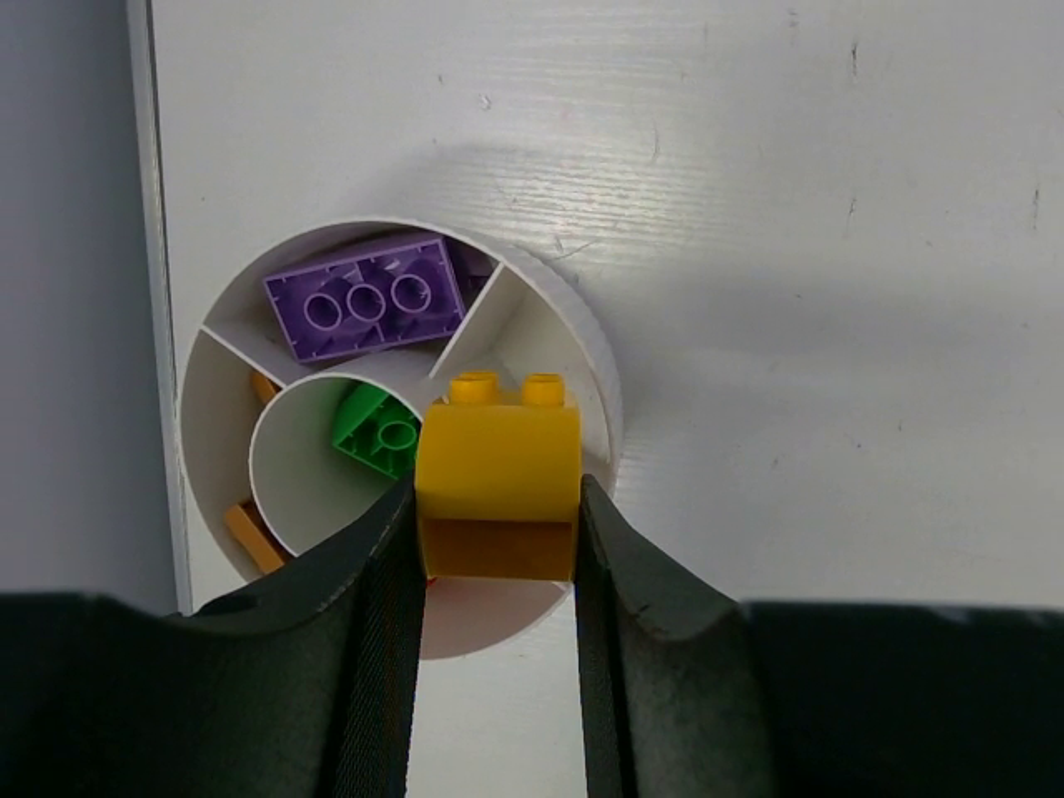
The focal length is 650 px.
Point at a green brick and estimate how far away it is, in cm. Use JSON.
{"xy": [379, 436], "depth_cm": 22.3}
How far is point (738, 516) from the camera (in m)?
0.28
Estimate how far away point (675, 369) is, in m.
0.28
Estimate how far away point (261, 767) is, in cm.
6.1
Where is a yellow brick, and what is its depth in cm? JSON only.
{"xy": [499, 458], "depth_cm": 13.2}
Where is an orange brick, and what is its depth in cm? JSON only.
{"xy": [251, 536], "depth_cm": 22.7}
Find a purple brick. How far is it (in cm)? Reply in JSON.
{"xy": [363, 296], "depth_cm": 21.6}
